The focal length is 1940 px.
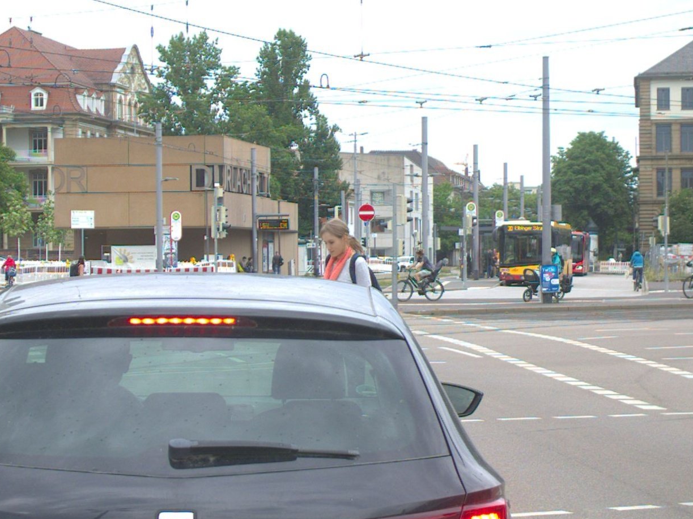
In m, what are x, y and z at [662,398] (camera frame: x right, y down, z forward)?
(3.58, 1.56, 22.13)

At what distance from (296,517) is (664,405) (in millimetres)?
17466

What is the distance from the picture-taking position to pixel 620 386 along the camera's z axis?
23.9 m

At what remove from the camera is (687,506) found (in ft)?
40.9

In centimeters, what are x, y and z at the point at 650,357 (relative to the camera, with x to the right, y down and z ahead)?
(459, 147, 2946)

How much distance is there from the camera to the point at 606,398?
22.1 metres

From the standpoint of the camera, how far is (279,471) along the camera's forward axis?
4.32 meters

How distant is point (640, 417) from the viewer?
19657mm

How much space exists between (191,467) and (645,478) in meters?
10.1

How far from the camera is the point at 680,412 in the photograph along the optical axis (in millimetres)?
20419

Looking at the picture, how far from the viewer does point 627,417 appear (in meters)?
19.7

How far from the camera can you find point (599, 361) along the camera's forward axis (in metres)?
28.5

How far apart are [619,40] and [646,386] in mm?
13940

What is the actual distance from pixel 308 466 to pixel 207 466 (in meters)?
0.26

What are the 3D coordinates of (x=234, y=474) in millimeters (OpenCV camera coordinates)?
(-246, 468, 4254)

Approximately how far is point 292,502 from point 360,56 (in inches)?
1366

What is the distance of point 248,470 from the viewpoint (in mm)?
4294
